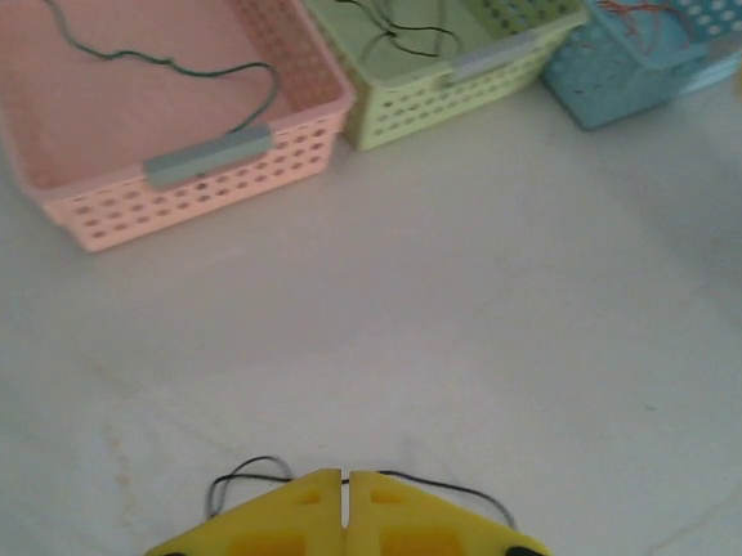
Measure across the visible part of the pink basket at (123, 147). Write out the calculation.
Physical size ≈ 20.9 cm
Opposite edges: (2, 134), (310, 25)
Size in the image = sqrt((310 - 2)^2 + (134 - 25)^2) = 327 px
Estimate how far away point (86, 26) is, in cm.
42.7
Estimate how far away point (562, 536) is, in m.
0.321
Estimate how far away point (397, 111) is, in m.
0.381
